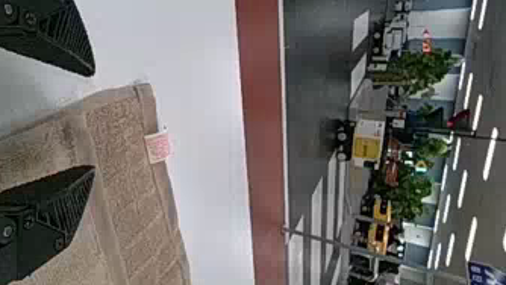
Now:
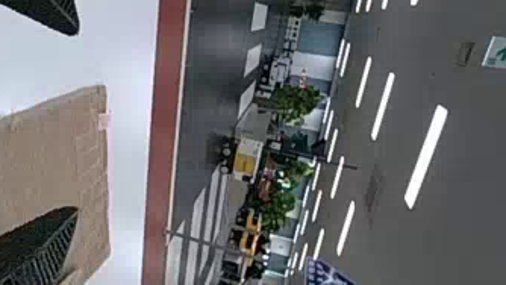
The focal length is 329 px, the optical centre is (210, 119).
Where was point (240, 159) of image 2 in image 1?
[359, 144]
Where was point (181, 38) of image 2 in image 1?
[275, 18]
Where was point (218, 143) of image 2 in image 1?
[331, 128]
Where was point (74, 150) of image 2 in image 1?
[104, 210]
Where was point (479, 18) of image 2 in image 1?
out of view
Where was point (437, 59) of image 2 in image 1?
out of view
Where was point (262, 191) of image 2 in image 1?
[388, 176]
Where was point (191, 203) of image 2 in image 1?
[308, 197]
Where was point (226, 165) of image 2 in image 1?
[343, 152]
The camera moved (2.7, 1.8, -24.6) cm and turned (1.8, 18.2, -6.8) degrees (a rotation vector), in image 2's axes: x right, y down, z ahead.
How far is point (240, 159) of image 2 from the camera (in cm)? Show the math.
In image 1: (359, 144)
Lens distortion: small
Corrected for the turn = (359, 144) rotated by (-1.8, -18.2, 6.8) degrees = (242, 162)
Disparity in y = 162 − 159 = 3 px, too small to triangulate
Depth by eye ≈ 587.7 cm
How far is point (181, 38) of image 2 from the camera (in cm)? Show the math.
In image 1: (275, 18)
Lens distortion: small
Corrected for the turn = (275, 18) rotated by (-1.8, -18.2, 6.8) degrees = (180, 33)
Disparity in y = 33 − 38 = -5 px, too small to triangulate
Depth by eye ≈ 298.8 cm
